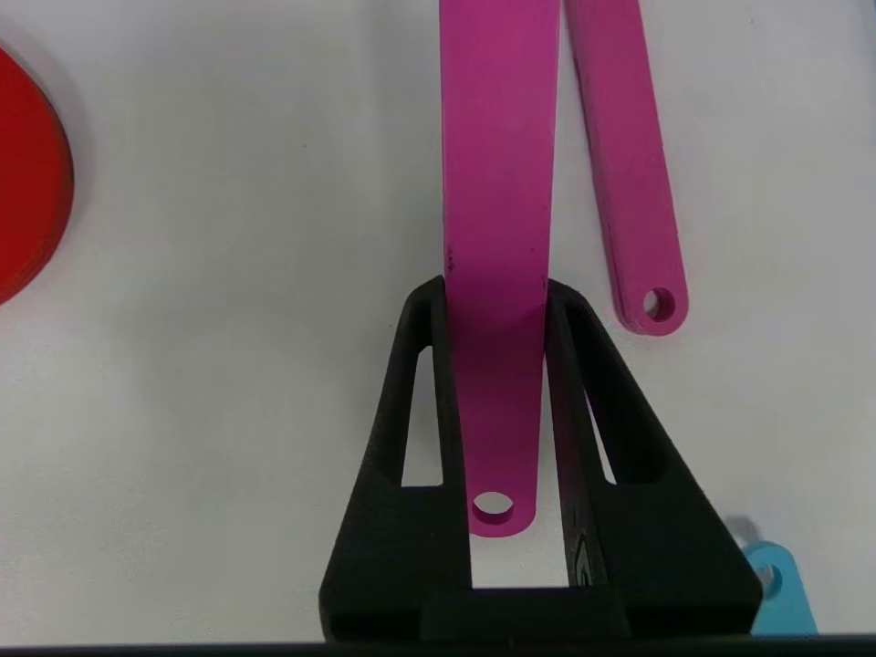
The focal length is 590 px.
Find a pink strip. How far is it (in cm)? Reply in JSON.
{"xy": [498, 33], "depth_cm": 9.6}
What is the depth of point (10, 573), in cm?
13.0
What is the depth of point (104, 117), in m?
0.135
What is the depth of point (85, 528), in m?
0.133
